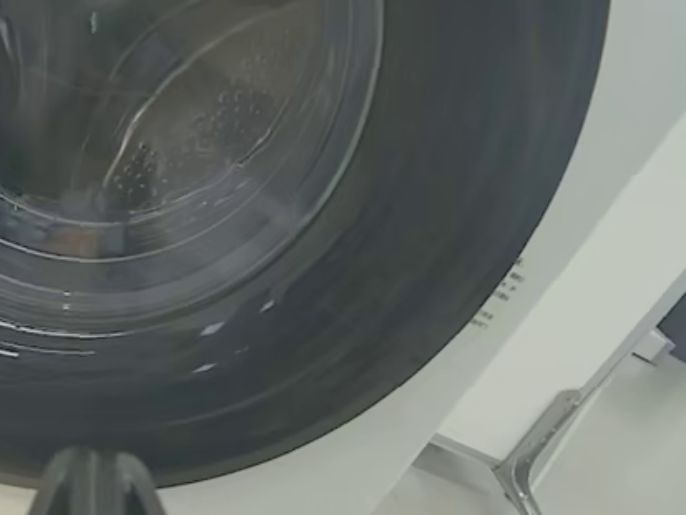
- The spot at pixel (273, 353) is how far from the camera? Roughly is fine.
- 0.42 meters
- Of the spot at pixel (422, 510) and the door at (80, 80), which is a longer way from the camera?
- the spot at pixel (422, 510)
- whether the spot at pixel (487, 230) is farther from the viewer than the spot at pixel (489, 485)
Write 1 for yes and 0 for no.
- 0
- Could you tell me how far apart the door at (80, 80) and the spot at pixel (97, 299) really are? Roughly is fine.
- 0.11 meters
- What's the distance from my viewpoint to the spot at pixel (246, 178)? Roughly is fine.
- 0.42 meters
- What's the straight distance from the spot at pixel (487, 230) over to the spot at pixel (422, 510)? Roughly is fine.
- 0.91 meters
